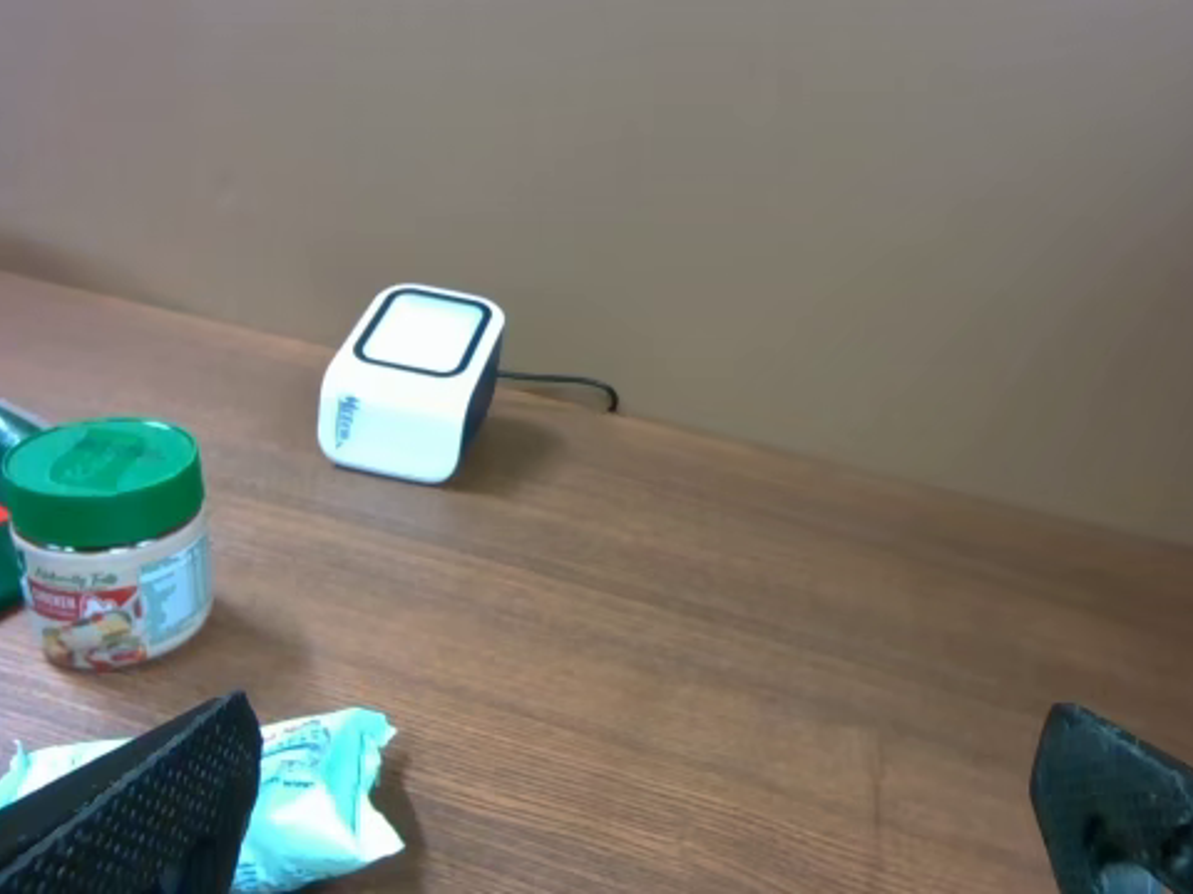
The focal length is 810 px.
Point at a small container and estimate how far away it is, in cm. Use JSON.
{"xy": [103, 473], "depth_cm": 30.2}
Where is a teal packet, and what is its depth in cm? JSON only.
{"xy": [319, 833], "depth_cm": 23.7}
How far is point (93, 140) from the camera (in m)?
0.637
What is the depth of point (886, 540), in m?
0.533
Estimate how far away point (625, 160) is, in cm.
56.7
